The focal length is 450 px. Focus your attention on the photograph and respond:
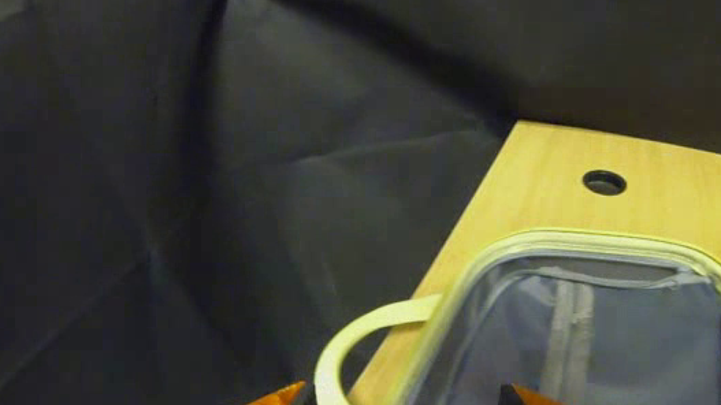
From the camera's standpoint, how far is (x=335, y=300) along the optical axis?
2.618ft

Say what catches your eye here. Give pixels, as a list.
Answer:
- suitcase (409, 359)
- black cloth wall (148, 58)

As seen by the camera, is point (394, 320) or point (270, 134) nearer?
point (394, 320)

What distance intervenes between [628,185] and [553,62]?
222 mm

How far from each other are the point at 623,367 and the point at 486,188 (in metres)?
0.311

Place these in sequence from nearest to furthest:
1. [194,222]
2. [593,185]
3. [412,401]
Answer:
[412,401] → [593,185] → [194,222]

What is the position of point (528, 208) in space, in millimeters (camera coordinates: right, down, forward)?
(193, 7, 477)

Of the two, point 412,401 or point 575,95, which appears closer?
point 412,401

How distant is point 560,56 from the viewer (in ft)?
1.749

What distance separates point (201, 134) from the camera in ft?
2.201

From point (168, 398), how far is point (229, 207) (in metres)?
0.410

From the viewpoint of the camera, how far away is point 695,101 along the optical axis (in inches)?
17.79

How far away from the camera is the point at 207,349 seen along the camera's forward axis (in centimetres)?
71.3

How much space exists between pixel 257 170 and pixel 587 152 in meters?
0.523

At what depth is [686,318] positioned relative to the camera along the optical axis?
0.270m

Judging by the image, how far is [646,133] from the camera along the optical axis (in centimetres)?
54.3

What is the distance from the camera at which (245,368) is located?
775mm

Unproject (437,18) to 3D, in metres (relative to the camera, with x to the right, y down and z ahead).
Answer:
(0.104, -0.303, 0.575)
